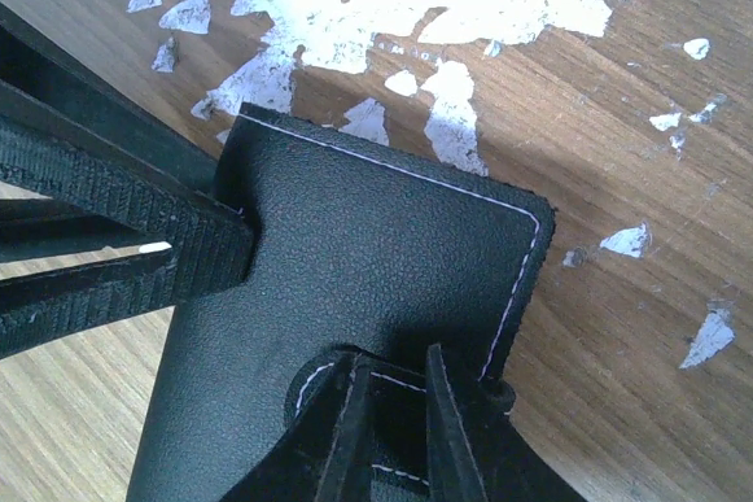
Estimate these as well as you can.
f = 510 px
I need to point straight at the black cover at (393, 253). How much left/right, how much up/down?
0.001 metres left, then 0.020 metres up.
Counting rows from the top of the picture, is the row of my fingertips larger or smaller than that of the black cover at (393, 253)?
Larger.
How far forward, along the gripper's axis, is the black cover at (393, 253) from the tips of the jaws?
~0.014 metres.
